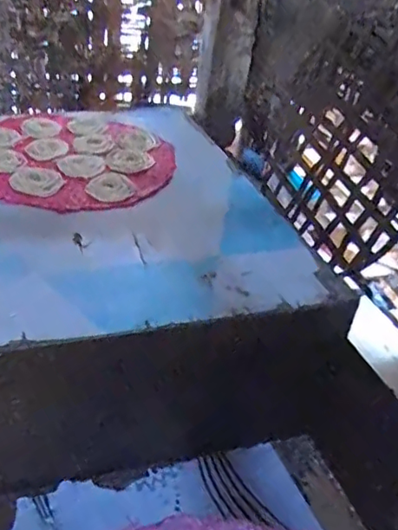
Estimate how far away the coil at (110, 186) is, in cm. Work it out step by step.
Edge pixels: (85, 192), (133, 182)
Real span ≈ 7.0 cm
Span in the image = √((133 - 85)² + (192 - 182)²) = 49 px
Focal length ≈ 570 px
Depth = focal length · real span / span in the image = 570 · 7.0 / 49 = 81.4 cm
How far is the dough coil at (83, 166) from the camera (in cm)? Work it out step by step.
Edge pixels: (56, 163), (105, 167)
Real span ≈ 7.7 cm
Span in the image = √((105 - 56)² + (167 - 163)²) = 49 px
Depth = focal length · real span / span in the image = 570 · 7.7 / 49 = 89.6 cm
